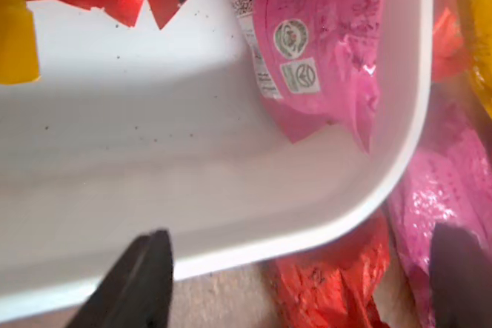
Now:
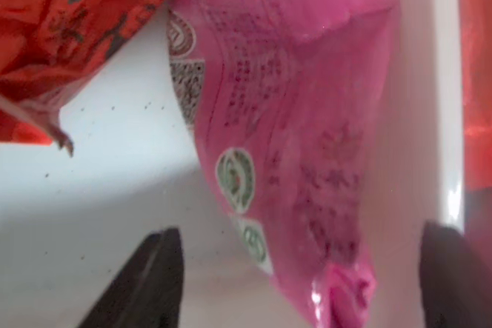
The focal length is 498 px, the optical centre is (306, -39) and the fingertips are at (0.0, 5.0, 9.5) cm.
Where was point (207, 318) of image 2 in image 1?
[232, 172]
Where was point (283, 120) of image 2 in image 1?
out of view
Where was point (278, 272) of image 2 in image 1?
[324, 86]
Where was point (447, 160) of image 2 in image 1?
[423, 22]
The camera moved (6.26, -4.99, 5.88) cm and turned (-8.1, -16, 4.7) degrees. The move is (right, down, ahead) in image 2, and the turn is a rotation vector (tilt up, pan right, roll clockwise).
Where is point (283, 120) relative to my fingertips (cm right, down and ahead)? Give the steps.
In image 1: out of view, so can't triangulate
Depth by eye ≈ 11.3 cm
Right of the camera ≈ -0.5 cm
Down from the camera ≈ 3.4 cm
Offset = (right, down, depth) - fingertips = (-0.5, 3.4, 11.3) - (0.0, 5.0, 9.5) = (-0.5, -1.6, 1.8) cm
Would closing now pinch that exact spot? no
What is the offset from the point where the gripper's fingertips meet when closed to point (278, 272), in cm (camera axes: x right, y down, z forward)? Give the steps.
In image 1: (324, 86)
Lens distortion: small
Corrected for the turn = (324, 86) rotated by (8.1, 16, -4.7) degrees = (474, 10)
Disparity in y = 10 - 272 = -262 px
Pixels from centre = 10 - (-39) = 49 px
Depth = (focal length · move down - pixels from centre · move ahead) / disparity = (498 · (-4.99) - 49 · 5.88) / (-262) = (-2485.02 - 288.12) / (-262) = -2773.14 / (-262) = 10.6 cm
Right of the camera ≈ -0.6 cm
Down from the camera ≈ 6.2 cm
Offset = (right, down, depth) - fingertips = (-0.6, 6.2, 10.6) - (0.0, 5.0, 9.5) = (-0.6, 1.2, 1.1) cm
Would closing now pinch that exact spot? maybe
